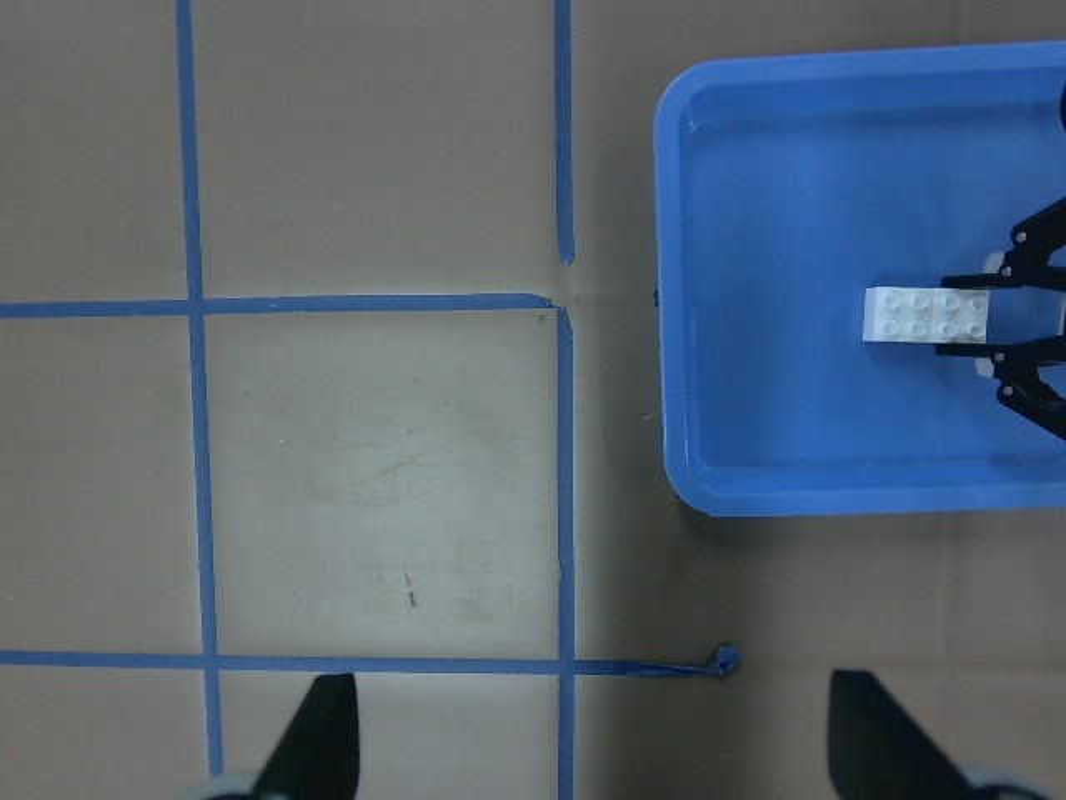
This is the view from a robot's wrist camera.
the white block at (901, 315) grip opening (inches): 1.2
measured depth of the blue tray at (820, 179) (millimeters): 470
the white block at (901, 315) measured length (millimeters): 70
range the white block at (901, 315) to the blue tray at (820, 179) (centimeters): 9.6
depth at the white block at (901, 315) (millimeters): 457
